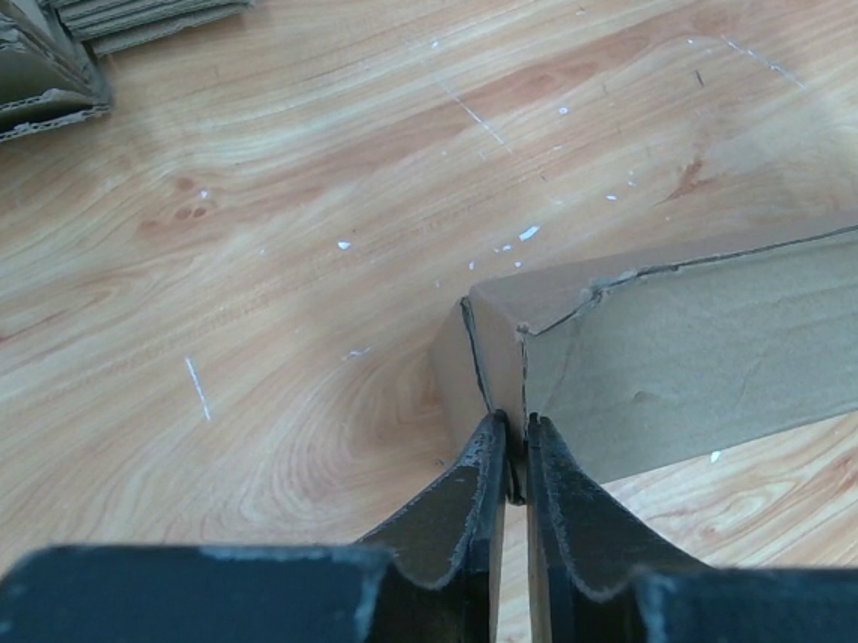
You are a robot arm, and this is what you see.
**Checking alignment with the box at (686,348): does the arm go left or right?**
Right.

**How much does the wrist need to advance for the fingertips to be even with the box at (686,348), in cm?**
Around 2.4 cm.

